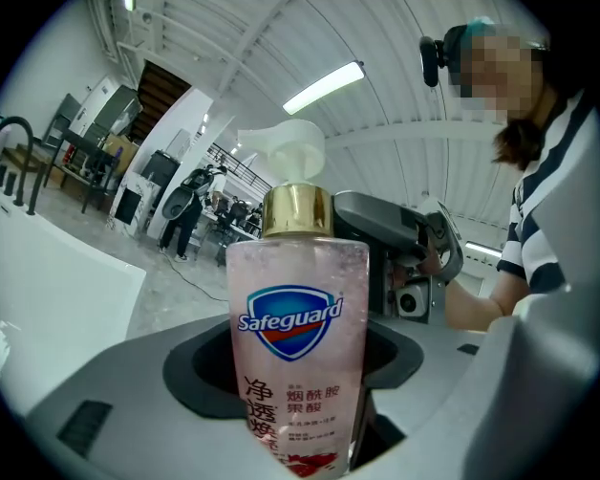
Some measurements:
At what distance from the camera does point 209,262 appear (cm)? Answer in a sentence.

Relative to the camera, point 209,262 sits at a depth of 233 cm.

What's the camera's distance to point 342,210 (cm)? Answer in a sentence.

The estimated depth of point 342,210 from the camera is 9 cm.

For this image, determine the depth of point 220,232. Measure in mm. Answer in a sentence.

Point 220,232 is at a depth of 3734 mm.

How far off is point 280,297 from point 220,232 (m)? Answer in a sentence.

The distance from point 220,232 to point 280,297 is 4.30 m.

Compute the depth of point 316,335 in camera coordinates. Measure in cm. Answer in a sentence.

The distance between the lens and point 316,335 is 7 cm.

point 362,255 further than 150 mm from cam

nope

